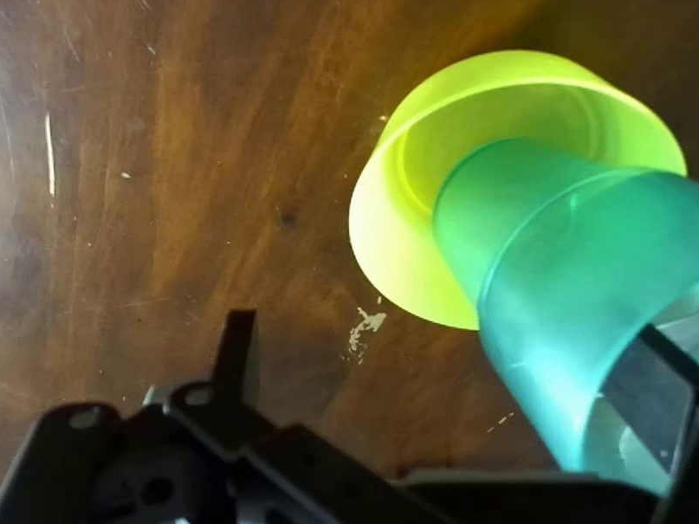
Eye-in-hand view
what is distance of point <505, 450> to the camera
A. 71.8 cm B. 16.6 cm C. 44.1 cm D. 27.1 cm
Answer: C
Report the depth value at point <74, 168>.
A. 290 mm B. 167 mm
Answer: A
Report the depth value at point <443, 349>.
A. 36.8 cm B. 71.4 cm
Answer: A
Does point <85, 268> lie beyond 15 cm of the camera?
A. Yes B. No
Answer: A
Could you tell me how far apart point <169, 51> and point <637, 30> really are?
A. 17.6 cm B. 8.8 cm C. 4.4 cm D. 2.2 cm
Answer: A
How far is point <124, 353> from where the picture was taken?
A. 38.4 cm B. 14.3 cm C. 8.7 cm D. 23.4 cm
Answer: A
